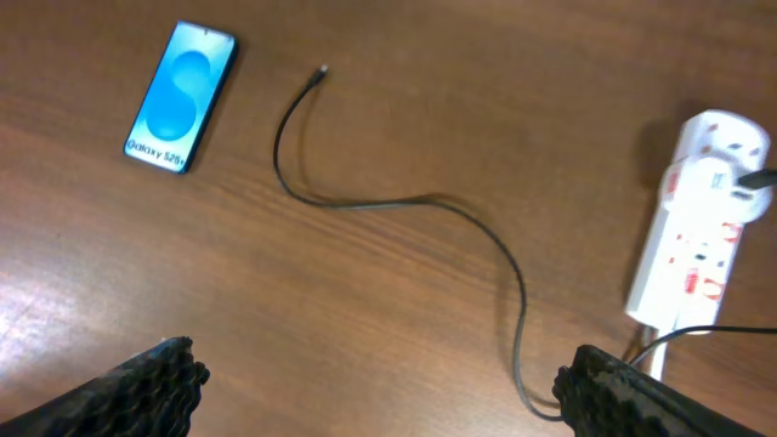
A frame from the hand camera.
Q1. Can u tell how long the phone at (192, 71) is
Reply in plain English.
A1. Based on the photo, the length of the phone at (192, 71) is estimated at 159 mm.

